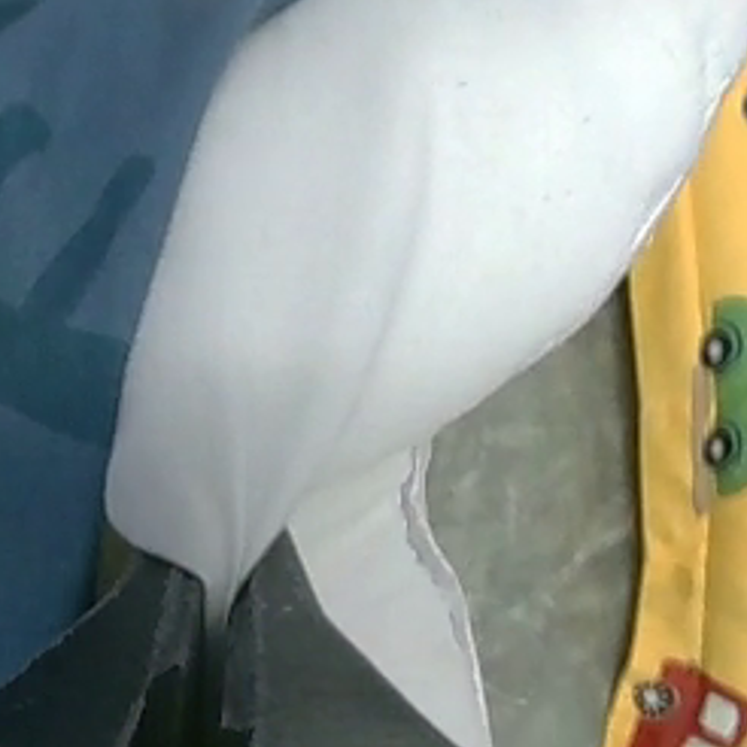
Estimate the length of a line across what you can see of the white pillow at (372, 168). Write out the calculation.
Actual size ≈ 6.1 cm
Edge pixels: (256, 32), (535, 360)
Size in the image = √((535 − 256)² + (360 − 32)²) = 431 px
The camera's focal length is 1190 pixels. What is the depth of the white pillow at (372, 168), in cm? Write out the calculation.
Depth = focal length × actual size ÷ size in the image = 1190 × 6.1 ÷ 431 = 16.8 cm
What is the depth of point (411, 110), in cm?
16.1
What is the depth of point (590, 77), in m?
0.17
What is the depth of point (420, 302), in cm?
15.5
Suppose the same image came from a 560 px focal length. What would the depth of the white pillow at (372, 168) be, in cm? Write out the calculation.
Depth = focal length × actual size ÷ size in the image = 560 × 6.1 ÷ 431 = 7.9 cm
